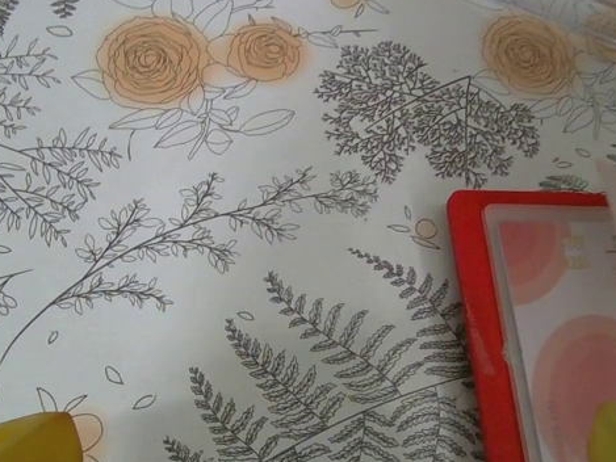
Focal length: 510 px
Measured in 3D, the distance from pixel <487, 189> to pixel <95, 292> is 0.138 m.
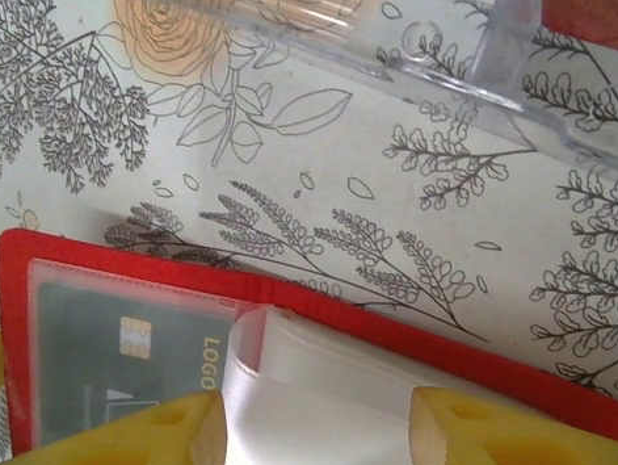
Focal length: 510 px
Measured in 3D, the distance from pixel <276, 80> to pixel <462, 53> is 0.042 m.
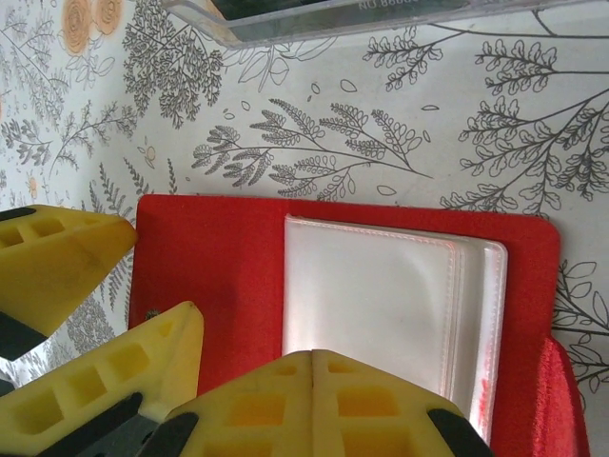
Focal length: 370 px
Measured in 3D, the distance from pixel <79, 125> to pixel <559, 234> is 0.268 m.
